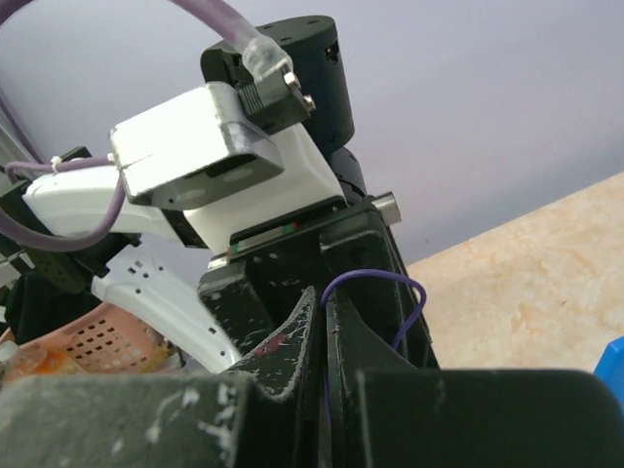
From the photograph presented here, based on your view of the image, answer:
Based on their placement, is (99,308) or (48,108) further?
(99,308)

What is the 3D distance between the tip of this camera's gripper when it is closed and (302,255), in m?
0.02

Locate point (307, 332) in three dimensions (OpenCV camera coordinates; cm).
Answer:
(-0.1, 2.3, 9.9)

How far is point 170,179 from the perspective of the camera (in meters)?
0.13

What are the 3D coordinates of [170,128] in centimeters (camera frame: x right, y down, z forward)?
(-4.3, -3.3, 13.3)

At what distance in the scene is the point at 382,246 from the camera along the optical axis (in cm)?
14.8

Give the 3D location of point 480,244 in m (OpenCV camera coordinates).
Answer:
(0.286, 0.017, 0.696)

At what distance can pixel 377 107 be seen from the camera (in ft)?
2.16

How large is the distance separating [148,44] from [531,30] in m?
0.56

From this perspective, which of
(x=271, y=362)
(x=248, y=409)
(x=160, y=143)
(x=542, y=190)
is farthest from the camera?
(x=542, y=190)

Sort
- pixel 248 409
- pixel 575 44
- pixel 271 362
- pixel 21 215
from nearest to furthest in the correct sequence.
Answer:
pixel 248 409
pixel 271 362
pixel 21 215
pixel 575 44

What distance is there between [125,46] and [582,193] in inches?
29.04

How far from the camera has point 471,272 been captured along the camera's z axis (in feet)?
2.14

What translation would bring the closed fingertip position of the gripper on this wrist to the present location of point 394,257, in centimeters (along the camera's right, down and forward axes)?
(2.6, -1.2, 1.4)

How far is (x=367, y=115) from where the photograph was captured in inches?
26.15

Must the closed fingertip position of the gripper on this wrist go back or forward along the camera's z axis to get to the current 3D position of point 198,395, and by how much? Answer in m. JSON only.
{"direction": "back", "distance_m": 0.116}

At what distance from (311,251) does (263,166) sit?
0.04 metres

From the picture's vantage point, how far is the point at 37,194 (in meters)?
0.37

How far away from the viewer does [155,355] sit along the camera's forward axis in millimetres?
833

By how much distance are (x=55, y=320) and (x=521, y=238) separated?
881mm

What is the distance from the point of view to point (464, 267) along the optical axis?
66.7cm

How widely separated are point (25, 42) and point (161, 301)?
420 millimetres

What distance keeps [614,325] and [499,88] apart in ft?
1.27

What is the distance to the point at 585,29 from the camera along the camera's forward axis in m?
0.61

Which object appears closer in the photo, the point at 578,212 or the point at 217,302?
the point at 217,302

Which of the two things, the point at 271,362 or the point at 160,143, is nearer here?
the point at 271,362

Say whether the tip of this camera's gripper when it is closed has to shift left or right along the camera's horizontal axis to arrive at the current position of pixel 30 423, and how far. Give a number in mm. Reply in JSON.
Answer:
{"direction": "left", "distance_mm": 27}
